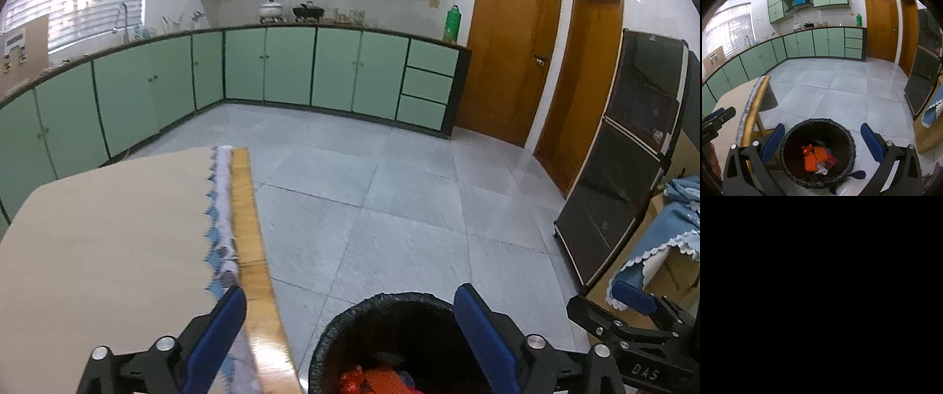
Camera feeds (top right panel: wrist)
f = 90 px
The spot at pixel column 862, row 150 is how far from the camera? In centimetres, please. 56 cm
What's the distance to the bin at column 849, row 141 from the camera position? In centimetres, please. 36 cm
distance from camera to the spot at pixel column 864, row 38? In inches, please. 55 in
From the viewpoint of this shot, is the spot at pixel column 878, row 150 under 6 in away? yes
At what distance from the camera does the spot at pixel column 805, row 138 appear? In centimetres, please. 48 cm
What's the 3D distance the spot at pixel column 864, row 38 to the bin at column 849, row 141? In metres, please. 1.84 m
